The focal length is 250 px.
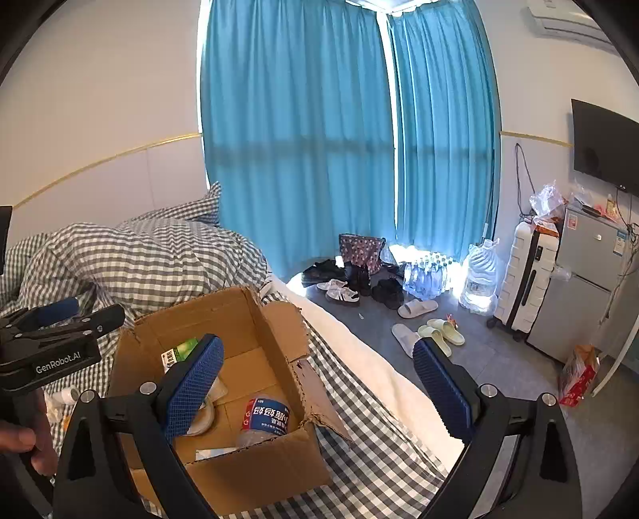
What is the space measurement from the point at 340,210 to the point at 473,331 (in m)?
1.33

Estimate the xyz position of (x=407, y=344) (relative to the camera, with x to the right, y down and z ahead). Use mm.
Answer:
(467, 409, 1217)

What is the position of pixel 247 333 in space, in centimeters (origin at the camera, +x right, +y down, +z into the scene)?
(-13.5, 12.3, 43.8)

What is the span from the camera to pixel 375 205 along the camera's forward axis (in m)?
2.08

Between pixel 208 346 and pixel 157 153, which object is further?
pixel 157 153

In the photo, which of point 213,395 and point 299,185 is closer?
point 213,395

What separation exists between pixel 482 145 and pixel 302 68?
1378mm

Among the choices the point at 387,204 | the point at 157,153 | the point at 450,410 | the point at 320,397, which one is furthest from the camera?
the point at 387,204

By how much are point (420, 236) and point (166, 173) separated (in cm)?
207.6

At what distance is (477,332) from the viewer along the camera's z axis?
122.1cm

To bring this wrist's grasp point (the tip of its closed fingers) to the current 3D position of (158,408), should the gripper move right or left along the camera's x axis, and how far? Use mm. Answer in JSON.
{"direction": "left", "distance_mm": 54}

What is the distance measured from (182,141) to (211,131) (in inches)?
7.71

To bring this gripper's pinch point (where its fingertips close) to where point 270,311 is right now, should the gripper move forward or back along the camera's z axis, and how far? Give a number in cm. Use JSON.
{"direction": "forward", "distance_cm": 18.9}

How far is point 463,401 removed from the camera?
0.209 feet

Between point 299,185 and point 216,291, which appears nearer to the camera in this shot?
point 216,291

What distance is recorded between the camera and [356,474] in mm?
225

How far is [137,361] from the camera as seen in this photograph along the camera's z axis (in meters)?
0.31

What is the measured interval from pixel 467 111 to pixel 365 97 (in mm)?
814

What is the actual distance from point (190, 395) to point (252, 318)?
364 millimetres

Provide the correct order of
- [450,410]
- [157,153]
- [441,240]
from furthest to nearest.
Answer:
[441,240], [157,153], [450,410]

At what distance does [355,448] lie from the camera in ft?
0.85

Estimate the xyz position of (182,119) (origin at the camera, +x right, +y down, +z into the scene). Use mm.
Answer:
(-758, -821, 1032)

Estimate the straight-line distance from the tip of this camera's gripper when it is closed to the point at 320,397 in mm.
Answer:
157

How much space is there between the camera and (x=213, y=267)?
16.63 inches

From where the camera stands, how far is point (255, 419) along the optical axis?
263mm

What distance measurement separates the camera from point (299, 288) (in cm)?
180.5

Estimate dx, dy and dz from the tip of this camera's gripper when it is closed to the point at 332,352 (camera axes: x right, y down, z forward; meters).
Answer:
(0.023, 0.117, 0.299)
